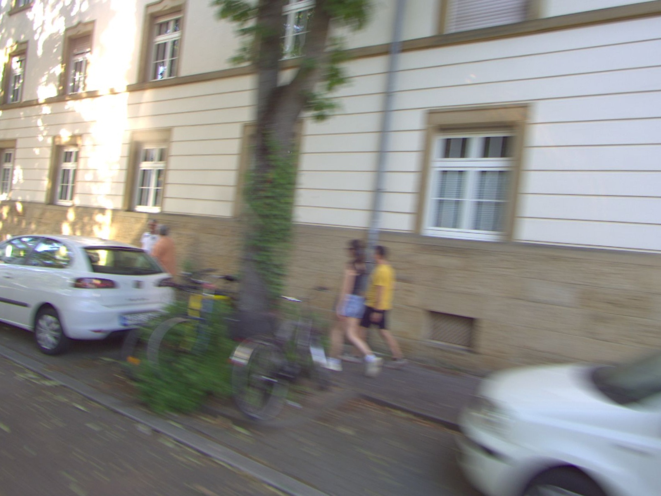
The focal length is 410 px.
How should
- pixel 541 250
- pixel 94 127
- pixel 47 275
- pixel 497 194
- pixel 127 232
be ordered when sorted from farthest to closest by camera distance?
pixel 94 127
pixel 127 232
pixel 497 194
pixel 541 250
pixel 47 275

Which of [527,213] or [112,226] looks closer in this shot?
[527,213]

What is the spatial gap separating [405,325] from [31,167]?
12938mm

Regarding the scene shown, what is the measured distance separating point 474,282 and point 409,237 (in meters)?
1.22

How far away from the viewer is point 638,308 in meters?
5.11

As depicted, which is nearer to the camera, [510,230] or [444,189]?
[510,230]

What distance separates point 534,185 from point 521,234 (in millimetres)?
685

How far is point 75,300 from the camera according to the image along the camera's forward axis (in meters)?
4.89

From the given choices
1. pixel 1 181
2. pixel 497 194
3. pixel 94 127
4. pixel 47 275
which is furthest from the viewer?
pixel 1 181

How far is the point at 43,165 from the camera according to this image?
1256 centimetres

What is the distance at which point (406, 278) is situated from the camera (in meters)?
6.58

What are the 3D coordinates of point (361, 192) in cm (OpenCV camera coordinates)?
(54, -94, 721)

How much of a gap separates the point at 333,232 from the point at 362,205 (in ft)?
2.28

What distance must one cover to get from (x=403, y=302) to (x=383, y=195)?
1765 mm

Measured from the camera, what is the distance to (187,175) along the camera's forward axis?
369 inches

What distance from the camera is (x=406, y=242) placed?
21.8 feet

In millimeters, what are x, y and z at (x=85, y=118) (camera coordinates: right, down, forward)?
(-6946, -3530, 11635)

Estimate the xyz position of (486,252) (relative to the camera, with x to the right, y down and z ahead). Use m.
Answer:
(2.31, 0.06, 6.04)

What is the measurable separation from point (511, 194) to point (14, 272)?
6991 millimetres

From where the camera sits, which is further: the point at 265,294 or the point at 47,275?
the point at 47,275

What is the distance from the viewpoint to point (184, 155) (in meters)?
9.50

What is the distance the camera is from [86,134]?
11503mm

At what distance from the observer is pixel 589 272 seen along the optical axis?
17.7ft
